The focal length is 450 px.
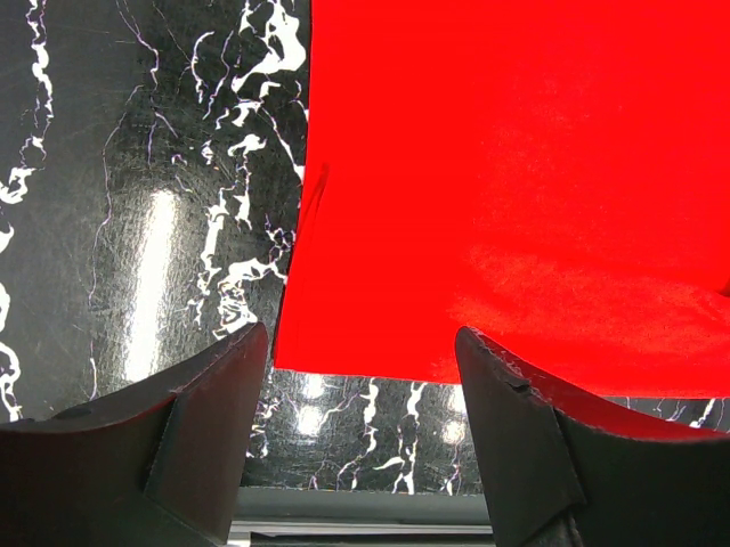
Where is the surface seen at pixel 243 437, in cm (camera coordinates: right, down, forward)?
(-3.4, 4.4, 12.2)

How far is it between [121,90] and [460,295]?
0.807 feet

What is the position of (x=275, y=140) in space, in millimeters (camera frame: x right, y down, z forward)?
(-56, -84, 272)

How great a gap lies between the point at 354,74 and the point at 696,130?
0.275 metres

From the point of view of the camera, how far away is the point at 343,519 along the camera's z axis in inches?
13.62

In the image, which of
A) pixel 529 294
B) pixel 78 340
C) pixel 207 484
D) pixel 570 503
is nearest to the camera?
pixel 570 503

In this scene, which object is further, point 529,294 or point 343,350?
point 529,294

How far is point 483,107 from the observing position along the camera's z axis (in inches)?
11.75

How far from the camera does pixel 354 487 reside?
0.329 m

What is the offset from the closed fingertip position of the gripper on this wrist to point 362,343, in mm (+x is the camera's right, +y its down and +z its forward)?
(-1, 26, 156)

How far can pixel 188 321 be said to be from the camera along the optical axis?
27.8 cm

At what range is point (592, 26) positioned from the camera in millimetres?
307

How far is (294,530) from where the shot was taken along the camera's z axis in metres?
0.332

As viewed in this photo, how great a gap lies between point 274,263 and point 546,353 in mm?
218

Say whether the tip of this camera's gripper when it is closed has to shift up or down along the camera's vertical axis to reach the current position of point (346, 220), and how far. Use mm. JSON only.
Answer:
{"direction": "up", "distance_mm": 56}

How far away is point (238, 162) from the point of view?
0.884 ft

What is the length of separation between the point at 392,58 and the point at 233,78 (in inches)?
3.90

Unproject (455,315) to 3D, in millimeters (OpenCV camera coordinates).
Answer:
(64, 27, 318)

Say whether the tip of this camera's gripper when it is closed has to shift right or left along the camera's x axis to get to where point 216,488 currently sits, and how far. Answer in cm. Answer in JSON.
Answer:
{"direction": "left", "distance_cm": 3.2}

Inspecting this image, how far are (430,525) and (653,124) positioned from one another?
1.183 ft

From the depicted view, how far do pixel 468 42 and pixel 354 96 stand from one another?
0.085 meters

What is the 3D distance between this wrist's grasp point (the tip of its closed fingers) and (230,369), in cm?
5.2

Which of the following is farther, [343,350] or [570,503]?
[343,350]

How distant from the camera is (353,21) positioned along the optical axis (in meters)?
0.269

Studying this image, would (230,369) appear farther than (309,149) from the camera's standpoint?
No

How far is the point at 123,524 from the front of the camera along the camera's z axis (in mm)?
67

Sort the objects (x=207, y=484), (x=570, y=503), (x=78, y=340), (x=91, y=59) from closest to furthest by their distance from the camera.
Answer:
(x=570, y=503)
(x=207, y=484)
(x=91, y=59)
(x=78, y=340)
